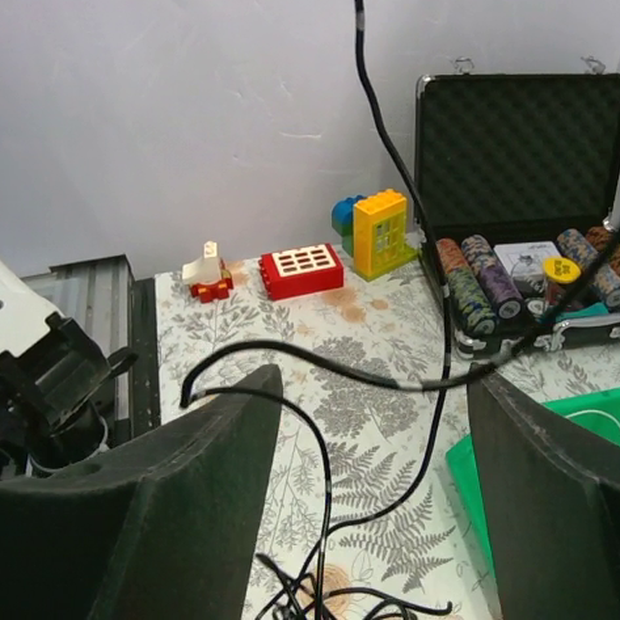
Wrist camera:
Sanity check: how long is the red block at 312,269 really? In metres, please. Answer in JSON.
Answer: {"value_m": 0.102}
